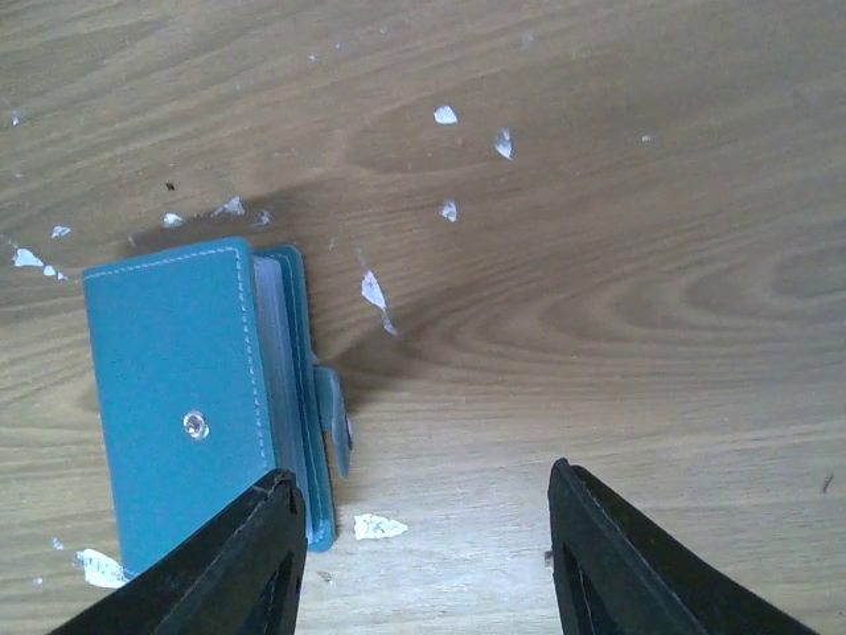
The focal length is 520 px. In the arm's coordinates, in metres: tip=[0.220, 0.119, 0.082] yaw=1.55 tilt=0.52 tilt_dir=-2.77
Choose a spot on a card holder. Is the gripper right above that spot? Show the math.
Card holder: pixel (216, 396)
Spot straight below the gripper: (476, 424)
Error right in the image ≈ -0.070 m
Error up in the image ≈ 0.013 m
Image right, in the arm's axes = (cos(yaw), sin(yaw)) = (cos(1.55), sin(1.55)) = (0.021, 1.000)
Image up, in the arm's axes = (-sin(yaw), cos(yaw)) = (-1.000, 0.021)
Move = error right * image right + error up * image up = -0.070 * (0.021, 1.000) + 0.013 * (-1.000, 0.021) = (-0.014, -0.070) m
New position = tip + move = (0.220, 0.119) + (-0.014, -0.070) = (0.206, 0.049) m
Distance to move = sqrt((-0.014)^2 + (-0.070)^2) = 0.071 m
Lined up (within 0.02 m)? 0.071 >= 0.02, so no
